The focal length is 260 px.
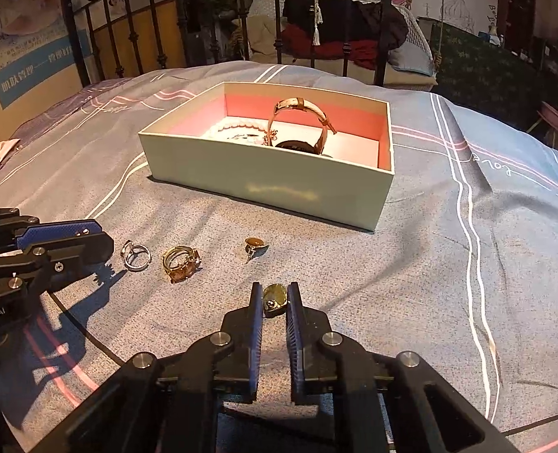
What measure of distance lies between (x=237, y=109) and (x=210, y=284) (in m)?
0.240

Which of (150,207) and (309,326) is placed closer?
(309,326)

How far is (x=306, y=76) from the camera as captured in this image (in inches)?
16.44

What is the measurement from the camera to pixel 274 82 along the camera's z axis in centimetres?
38.6

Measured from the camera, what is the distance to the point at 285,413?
89 millimetres

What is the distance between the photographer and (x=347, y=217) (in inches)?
6.62

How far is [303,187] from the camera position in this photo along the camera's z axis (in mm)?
164

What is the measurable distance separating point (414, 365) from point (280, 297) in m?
0.077

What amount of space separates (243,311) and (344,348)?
42 mm

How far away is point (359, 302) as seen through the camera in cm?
12.7

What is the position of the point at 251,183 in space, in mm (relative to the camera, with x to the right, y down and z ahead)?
(-20, -30, 178)

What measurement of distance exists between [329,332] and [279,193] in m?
0.111

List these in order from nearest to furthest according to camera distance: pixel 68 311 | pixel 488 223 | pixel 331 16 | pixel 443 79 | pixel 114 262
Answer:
pixel 68 311 < pixel 114 262 < pixel 488 223 < pixel 331 16 < pixel 443 79

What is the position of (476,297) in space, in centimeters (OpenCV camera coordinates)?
(13.1, 4.7, 12.7)

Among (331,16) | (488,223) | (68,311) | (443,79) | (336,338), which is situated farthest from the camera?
(443,79)

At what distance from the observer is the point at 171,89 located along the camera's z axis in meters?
0.367

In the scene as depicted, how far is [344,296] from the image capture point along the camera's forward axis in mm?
132

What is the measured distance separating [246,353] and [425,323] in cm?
9.9

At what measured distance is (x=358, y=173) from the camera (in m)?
0.143

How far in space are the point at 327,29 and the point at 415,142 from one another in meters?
1.297

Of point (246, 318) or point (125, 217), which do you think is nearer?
point (246, 318)

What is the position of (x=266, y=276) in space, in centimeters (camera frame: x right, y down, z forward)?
(-0.7, 2.9, 14.4)

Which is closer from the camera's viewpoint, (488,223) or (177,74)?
(488,223)
